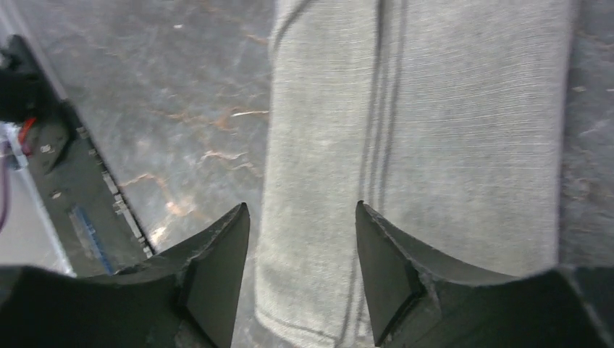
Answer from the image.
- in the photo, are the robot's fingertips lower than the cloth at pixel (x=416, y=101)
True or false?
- True.
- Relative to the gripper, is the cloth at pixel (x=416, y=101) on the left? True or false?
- false
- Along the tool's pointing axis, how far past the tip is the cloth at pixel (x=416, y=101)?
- 71 mm more.
